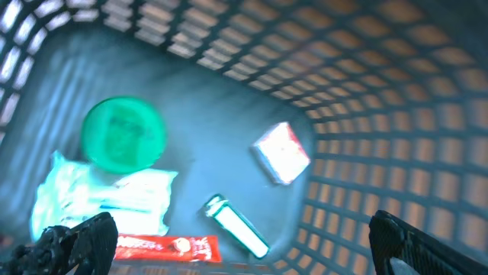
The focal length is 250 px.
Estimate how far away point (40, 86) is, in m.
0.243
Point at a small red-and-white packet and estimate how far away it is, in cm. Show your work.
Pixel: (138, 247)
Edges: (168, 260), (169, 236)
Size in the image = sqrt((169 - 168)**2 + (260 - 236)**2) = 24 px
Real size ~ 2.4 cm
Distance = focal length * real size / size in the image = 250 * 2.4 / 24 = 25.0 cm
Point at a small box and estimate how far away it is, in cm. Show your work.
Pixel: (284, 159)
Edges: (266, 132), (298, 176)
Size in the image = sqrt((298 - 266)**2 + (176 - 132)**2) = 54 px
Real size ~ 7.7 cm
Distance = focal length * real size / size in the image = 250 * 7.7 / 54 = 35.6 cm
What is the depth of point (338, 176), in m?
0.327
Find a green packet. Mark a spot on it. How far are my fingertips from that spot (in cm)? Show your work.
Where the fingertips would meet: pixel (242, 225), depth ~ 9.5 cm
Green packet: pixel (221, 211), depth ~ 29.2 cm
Ahead = object depth - fingertip depth = 29.2 - 9.5 = 19.7 cm
Right of the fingertips ~ -2.7 cm
Down from the fingertips ~ 5.3 cm
Total distance = sqrt(ahead**2 + right**2 + down**2) = sqrt(19.7**2 + (-2.7)**2 + 5.3**2) = 20.6 cm
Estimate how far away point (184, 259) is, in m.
0.267
